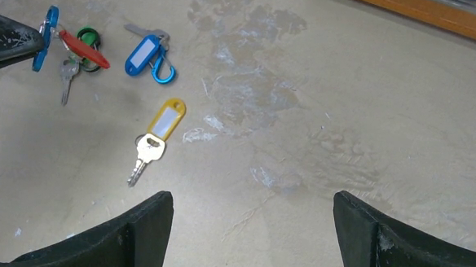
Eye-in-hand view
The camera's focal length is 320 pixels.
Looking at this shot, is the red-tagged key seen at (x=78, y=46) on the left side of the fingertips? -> yes
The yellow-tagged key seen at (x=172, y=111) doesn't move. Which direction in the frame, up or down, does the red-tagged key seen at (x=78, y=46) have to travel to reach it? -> down
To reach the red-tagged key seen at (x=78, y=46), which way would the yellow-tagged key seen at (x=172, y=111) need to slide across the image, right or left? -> left
